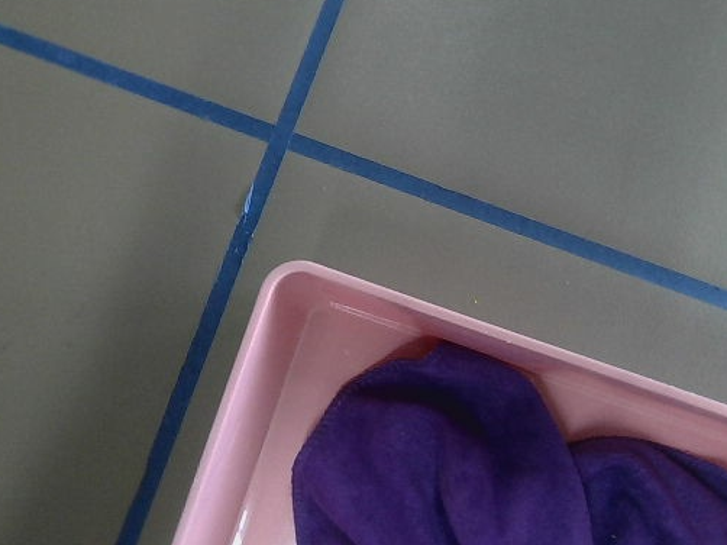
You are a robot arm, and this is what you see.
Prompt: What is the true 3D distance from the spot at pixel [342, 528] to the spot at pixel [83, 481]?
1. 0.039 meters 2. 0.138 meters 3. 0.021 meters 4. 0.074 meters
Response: 2

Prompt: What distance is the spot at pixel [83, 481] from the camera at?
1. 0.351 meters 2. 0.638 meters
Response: 1

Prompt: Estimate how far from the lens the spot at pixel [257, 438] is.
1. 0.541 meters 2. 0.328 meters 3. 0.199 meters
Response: 2

